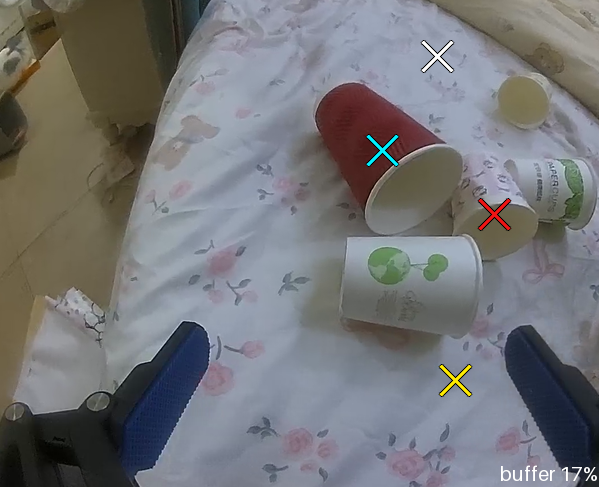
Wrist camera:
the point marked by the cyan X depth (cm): 22.7
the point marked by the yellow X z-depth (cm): 21.6
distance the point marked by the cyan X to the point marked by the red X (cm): 9.4
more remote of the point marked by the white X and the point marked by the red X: point marked by the white X
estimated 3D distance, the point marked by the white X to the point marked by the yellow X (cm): 43.0
